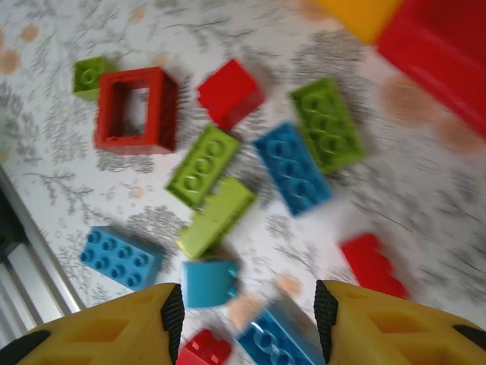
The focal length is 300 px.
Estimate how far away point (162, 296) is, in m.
0.079
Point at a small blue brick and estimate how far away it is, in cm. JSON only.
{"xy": [209, 281], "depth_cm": 20.8}
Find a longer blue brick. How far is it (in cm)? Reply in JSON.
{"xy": [281, 338], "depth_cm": 19.6}
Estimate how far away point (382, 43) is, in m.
0.192
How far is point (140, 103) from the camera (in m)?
0.270
